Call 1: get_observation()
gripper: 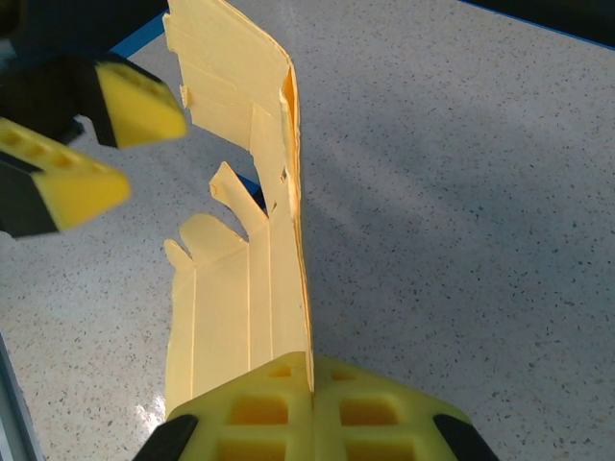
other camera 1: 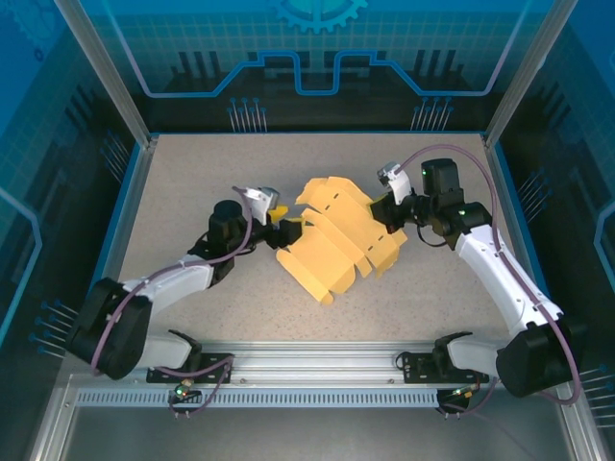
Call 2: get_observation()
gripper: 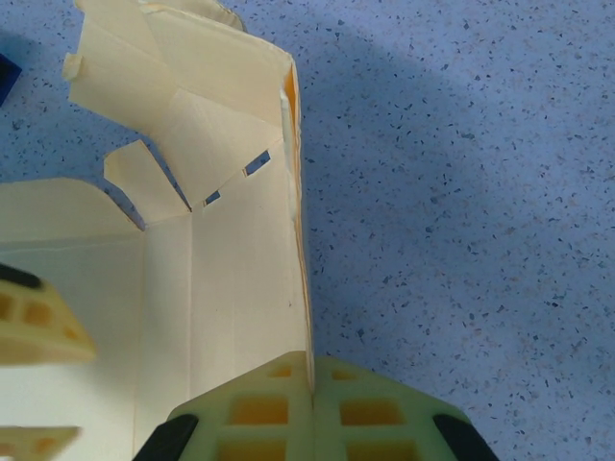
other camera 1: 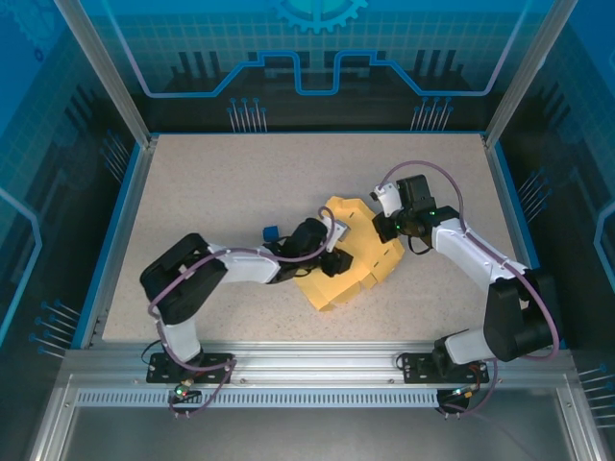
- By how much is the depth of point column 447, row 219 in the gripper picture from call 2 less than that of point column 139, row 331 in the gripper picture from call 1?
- 0.166 m
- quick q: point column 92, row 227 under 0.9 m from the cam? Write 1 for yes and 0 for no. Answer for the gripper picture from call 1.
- 1
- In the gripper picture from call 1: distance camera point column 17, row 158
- 0.169 m
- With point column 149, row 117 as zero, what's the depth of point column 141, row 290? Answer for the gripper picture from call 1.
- 0.150 m
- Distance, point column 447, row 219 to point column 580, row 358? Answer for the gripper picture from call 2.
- 0.096 m
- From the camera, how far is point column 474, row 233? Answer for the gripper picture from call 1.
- 0.348 m
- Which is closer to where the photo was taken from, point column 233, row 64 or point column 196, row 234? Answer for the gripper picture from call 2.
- point column 233, row 64
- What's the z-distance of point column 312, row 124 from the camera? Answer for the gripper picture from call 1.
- 0.460 m
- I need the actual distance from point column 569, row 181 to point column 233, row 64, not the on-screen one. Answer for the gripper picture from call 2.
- 0.196 m
